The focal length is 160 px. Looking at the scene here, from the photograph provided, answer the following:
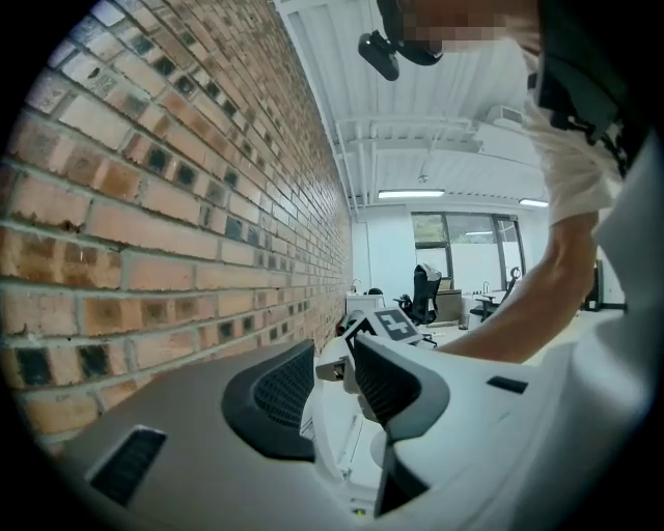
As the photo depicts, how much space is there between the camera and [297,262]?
69.7cm

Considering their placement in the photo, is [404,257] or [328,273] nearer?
[328,273]

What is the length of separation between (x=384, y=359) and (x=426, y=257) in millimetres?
3965

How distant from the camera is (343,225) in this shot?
2.280 metres

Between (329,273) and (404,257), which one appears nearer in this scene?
(329,273)

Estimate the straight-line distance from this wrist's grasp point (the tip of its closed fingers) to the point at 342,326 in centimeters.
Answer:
149.7

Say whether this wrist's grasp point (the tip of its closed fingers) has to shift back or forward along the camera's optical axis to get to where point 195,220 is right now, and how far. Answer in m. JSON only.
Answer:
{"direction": "forward", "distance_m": 0.127}

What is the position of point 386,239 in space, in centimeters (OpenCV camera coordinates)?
(117.6, -49.8, 341.9)

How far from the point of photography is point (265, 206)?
0.463 meters

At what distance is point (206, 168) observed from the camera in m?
0.246

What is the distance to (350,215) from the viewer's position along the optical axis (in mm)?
3362

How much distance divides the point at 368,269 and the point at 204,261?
129.35 inches

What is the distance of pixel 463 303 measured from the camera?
262.1 cm

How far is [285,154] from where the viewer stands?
581mm

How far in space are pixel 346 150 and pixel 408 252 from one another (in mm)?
2430

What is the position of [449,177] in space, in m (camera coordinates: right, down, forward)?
(2.298, -1.662, 2.485)

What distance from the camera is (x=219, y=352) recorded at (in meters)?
0.267

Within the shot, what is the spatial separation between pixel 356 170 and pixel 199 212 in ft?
9.212

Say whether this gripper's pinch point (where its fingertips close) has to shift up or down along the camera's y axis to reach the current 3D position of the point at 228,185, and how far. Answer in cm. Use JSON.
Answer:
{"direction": "up", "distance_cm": 23.6}

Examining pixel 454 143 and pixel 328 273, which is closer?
pixel 328 273

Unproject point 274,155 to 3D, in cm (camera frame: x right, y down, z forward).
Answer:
(-22.4, -39.6, 49.8)

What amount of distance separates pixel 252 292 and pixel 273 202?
0.313m

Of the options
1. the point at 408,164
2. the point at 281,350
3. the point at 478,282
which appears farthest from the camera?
the point at 478,282

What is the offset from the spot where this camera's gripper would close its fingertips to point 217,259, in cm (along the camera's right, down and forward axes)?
(-25.9, -5.6, 18.1)

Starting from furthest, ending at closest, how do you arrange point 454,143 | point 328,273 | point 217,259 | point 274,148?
1. point 454,143
2. point 328,273
3. point 274,148
4. point 217,259

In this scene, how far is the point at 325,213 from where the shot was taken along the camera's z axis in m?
1.213

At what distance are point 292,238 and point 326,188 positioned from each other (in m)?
0.843
